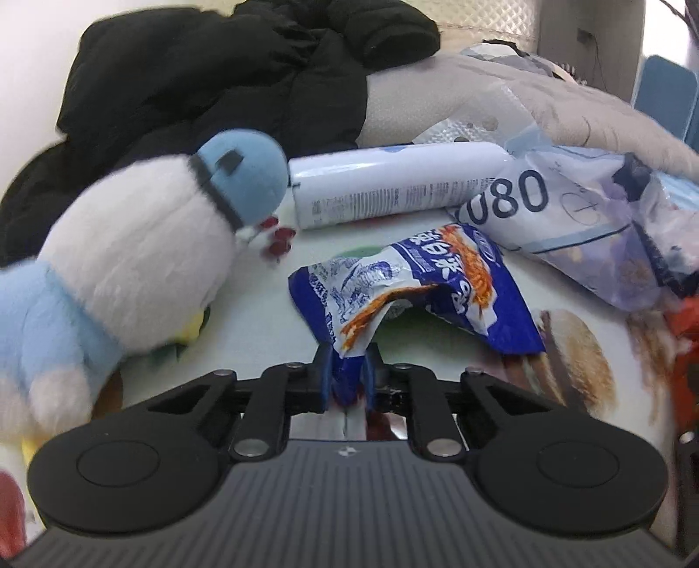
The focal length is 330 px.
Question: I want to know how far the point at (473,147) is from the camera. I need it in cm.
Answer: Around 25.9 cm.

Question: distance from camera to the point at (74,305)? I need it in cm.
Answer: Roughly 11.0 cm from the viewpoint.

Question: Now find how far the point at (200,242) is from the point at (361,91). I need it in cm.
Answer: Estimated: 30.4 cm.

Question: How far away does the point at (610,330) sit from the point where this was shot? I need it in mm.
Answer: Roughly 183 mm from the viewpoint.

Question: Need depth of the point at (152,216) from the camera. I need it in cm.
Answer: Depth: 13.3 cm.

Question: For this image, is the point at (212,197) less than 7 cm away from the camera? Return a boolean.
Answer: False

